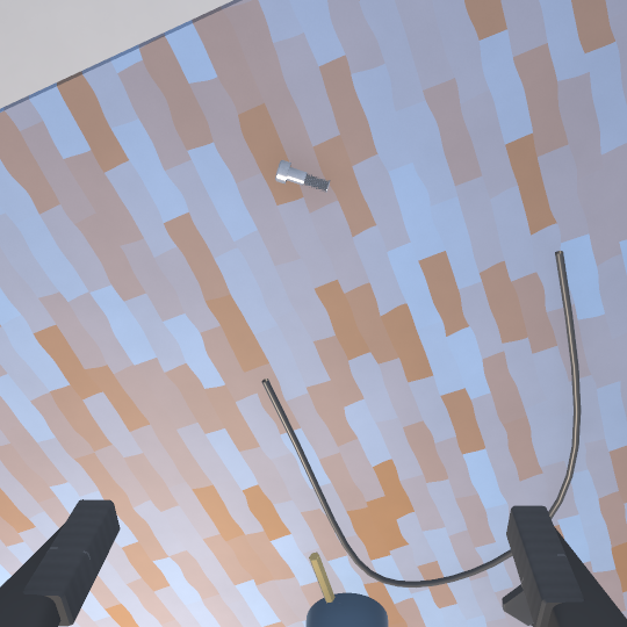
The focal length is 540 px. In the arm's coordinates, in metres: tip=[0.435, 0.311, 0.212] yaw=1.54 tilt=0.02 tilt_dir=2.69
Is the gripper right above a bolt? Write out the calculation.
Bolt: at (298, 177)
Going straight down, the gripper lands at: (338, 216)
Gap right in the image ≈ -0.023 m
Gap up in the image ≈ 0.025 m
Image right, in the arm's axes = (cos(yaw), sin(yaw)) = (cos(1.54), sin(1.54)) = (0.031, 1.000)
Image up, in the arm's axes = (-sin(yaw), cos(yaw)) = (-1.000, 0.031)
Move = gap right × image right + gap up × image up = -0.023 × (0.031, 1.000) + 0.025 × (-1.000, 0.031) = (-0.026, -0.022) m
New position = tip + move = (0.435, 0.311) + (-0.026, -0.022) = (0.409, 0.289) m
Length of the move = √((-0.026)² + (-0.022)²) = 0.034 m
Lined up (within 0.02 m)? 0.034 ≥ 0.02, so no
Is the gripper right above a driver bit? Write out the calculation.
Driver bit: at (322, 577)
Going straight down, the gripper lands at: (338, 216)
Gap right in the image ≈ -0.015 m
Gap up in the image ≈ -0.301 m
Image right, in the arm's axes = (cos(yaw), sin(yaw)) = (cos(1.54), sin(1.54)) = (0.031, 1.000)
Image up, in the arm's axes = (-sin(yaw), cos(yaw)) = (-1.000, 0.031)
Move = gap right × image right + gap up × image up = -0.015 × (0.031, 1.000) + (-0.301) × (-1.000, 0.031) = (0.301, -0.024) m
New position = tip + move = (0.435, 0.311) + (0.301, -0.024) = (0.736, 0.287) m
Length of the move = √(0.301² + (-0.024)²) = 0.302 m
Lined up (within 0.02 m)? 0.302 ≥ 0.02, so no
